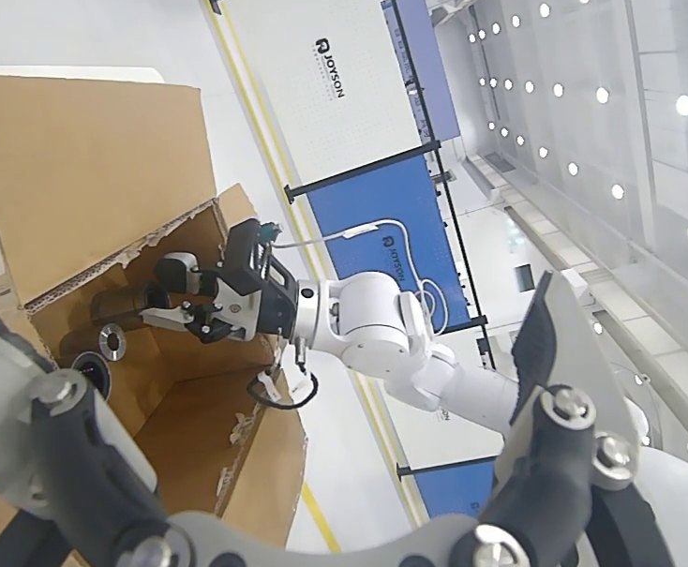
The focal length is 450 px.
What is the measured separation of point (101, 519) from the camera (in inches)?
2.68

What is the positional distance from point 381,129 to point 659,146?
14.500 ft

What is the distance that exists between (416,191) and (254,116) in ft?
4.090

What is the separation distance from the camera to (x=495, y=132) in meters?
7.779

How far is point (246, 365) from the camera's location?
592mm

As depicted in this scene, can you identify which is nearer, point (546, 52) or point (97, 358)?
point (97, 358)

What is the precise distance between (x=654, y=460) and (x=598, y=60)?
22.897ft

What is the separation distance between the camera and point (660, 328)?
6037 millimetres

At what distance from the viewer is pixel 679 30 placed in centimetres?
466.1

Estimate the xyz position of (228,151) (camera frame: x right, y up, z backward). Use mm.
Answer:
(-672, 766, -2547)

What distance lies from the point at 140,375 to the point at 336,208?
2.854m

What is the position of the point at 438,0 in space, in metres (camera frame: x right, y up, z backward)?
(1.394, 4.161, -6.366)

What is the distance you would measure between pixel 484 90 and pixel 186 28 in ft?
20.836

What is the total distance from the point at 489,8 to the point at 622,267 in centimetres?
463.1

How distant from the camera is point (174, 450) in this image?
0.465m

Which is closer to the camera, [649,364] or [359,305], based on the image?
[359,305]

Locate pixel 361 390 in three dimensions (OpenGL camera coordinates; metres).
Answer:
(0.143, -0.890, -3.811)

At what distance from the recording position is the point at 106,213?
0.302m

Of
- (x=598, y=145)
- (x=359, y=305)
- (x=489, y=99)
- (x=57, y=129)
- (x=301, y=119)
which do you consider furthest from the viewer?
(x=489, y=99)

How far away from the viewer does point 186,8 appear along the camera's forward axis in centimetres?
243.2

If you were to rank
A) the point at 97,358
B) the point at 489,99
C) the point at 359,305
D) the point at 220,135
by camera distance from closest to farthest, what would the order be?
the point at 97,358 < the point at 359,305 < the point at 220,135 < the point at 489,99

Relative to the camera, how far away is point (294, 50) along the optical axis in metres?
2.807

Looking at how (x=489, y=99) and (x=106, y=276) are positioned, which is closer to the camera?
(x=106, y=276)
